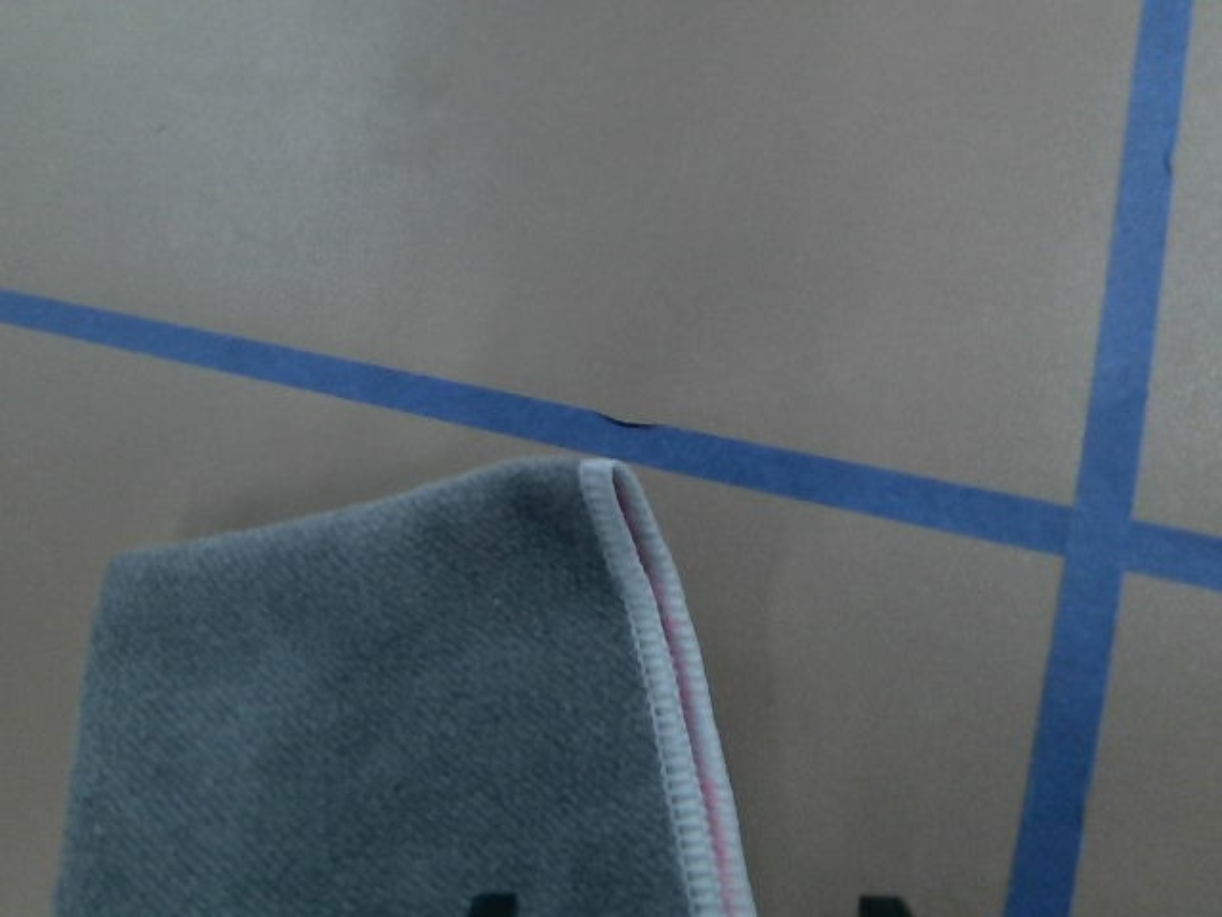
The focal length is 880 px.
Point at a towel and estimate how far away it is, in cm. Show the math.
Pixel: (422, 702)
Opposite edges: (83, 687), (707, 687)
Size in the image = 707 - 83 = 624 px
Actual size ≈ 13.3 cm
Depth = focal length × actual size / size in the image = 880 × 13.3 / 624 = 18.8 cm
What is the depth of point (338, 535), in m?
0.183
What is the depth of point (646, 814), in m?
0.160
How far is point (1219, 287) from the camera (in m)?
0.176
